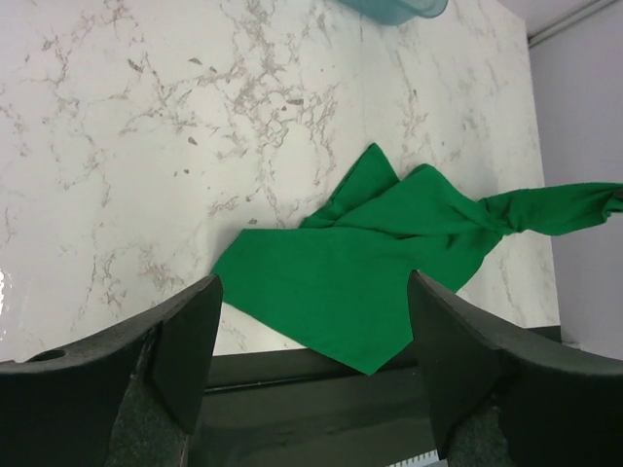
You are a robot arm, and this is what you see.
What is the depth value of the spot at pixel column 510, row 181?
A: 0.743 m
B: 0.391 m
A
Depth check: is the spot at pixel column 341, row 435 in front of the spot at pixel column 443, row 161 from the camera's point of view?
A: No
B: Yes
B
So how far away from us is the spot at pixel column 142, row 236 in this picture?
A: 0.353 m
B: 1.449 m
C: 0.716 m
A
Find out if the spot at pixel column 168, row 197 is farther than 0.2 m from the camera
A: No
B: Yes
B
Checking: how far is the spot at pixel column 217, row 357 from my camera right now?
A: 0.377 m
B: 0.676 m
A
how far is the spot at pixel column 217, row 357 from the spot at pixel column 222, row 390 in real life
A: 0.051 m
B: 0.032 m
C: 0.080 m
B
